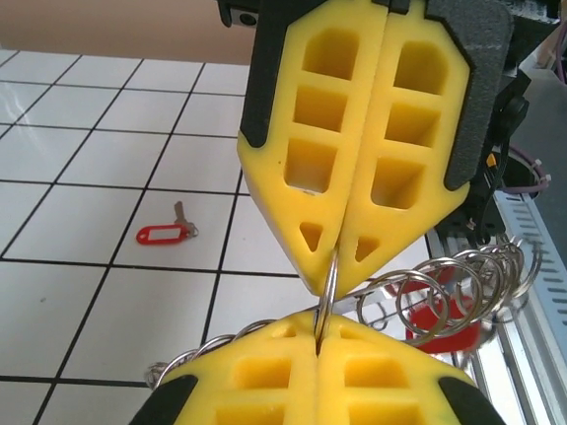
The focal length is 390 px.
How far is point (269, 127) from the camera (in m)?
0.082
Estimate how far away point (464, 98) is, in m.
0.082
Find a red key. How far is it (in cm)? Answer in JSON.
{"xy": [423, 318], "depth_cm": 32.7}
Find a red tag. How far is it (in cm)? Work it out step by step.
Location: (173, 233)
Endpoints: (137, 234), (188, 234)
Size in pixels = 188 − 137 = 51 px
Actual size ≈ 5.0 cm
Depth = focal length × actual size ÷ size in pixels = 390 × 5.0 ÷ 51 = 38.2 cm
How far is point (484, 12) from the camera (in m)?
0.080
